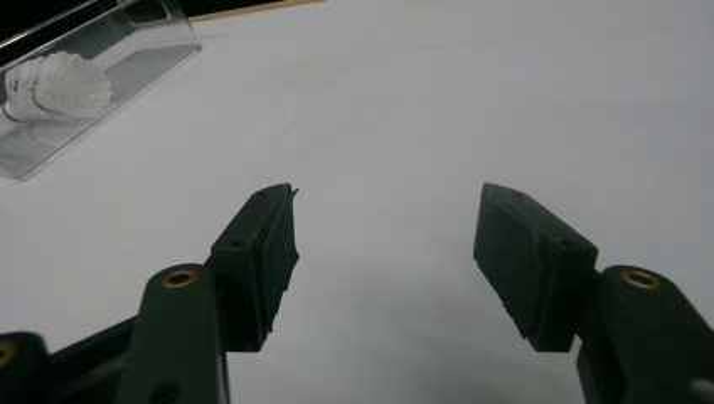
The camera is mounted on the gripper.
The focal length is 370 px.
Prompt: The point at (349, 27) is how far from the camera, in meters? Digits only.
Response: 0.366

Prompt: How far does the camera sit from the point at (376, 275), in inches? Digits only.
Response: 6.0

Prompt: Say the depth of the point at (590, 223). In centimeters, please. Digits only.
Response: 14.2

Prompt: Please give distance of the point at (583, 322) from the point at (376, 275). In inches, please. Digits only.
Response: 3.5

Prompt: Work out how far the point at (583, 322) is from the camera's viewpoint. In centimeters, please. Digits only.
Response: 7.0

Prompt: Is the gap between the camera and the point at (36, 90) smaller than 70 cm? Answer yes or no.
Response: yes

